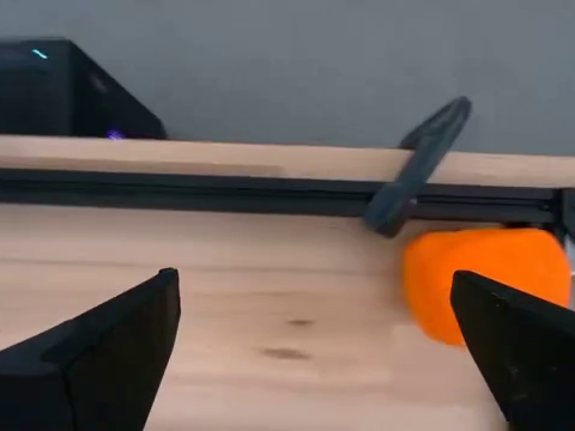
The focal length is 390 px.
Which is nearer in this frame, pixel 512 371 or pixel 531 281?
pixel 512 371

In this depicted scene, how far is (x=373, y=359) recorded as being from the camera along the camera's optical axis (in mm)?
238

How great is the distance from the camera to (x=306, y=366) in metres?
0.237

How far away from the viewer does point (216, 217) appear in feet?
0.810

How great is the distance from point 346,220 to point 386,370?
3.74 inches

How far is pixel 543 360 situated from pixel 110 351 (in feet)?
0.268

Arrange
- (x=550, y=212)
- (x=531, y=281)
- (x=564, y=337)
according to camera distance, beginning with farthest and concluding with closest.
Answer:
(x=550, y=212), (x=531, y=281), (x=564, y=337)

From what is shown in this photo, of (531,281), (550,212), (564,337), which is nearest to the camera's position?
(564,337)

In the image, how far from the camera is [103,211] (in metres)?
0.248

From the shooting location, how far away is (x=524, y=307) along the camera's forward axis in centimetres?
8.1

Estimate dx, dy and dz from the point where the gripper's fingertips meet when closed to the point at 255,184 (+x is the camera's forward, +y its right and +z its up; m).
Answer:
(0.127, -0.029, 0.038)

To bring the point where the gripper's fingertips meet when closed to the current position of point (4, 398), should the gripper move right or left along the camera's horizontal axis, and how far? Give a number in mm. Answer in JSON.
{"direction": "left", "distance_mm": 43}

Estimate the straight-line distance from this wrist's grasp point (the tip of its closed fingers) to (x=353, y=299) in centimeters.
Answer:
14.0

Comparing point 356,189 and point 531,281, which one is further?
point 356,189

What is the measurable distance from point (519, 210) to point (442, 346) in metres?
0.095

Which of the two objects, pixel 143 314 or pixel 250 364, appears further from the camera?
pixel 250 364

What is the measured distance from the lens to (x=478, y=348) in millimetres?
95

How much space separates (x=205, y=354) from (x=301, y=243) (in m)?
0.091

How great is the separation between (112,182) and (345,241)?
149mm

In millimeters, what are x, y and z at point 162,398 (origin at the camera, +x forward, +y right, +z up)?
(236, -77, -113)

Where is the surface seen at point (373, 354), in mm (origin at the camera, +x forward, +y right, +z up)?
(238, 53, -86)

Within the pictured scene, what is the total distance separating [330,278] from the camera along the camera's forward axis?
0.795 ft

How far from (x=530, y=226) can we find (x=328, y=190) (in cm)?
12.2

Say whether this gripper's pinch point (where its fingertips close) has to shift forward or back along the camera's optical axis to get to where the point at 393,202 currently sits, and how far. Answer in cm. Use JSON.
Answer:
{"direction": "forward", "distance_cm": 11.2}

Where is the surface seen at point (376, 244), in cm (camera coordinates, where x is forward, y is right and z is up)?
(24.4, 5.6, -1.9)

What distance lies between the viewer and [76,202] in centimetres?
23.8

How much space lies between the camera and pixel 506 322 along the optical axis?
0.280ft
